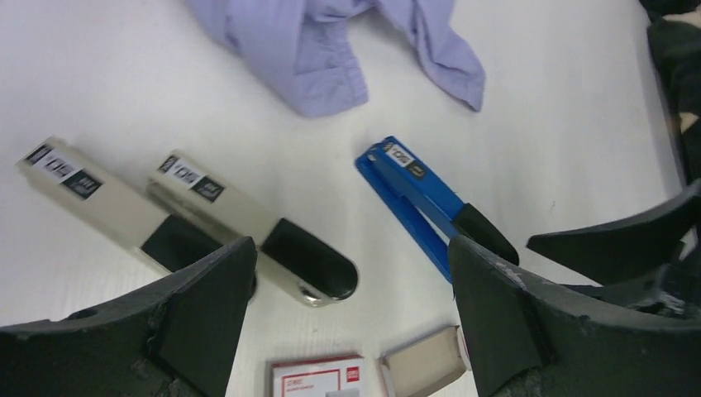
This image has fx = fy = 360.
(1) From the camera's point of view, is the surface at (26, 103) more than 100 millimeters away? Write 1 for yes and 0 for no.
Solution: 1
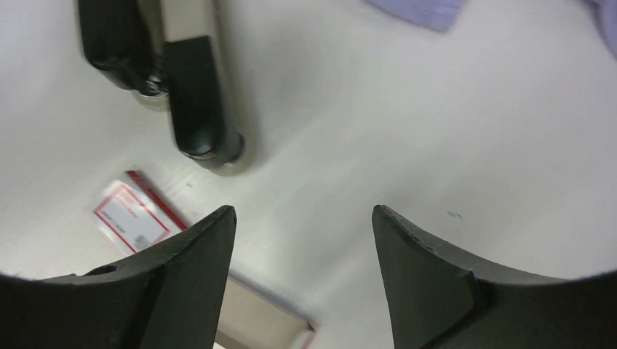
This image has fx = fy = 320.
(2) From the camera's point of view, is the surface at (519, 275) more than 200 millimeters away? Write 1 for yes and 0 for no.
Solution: 0
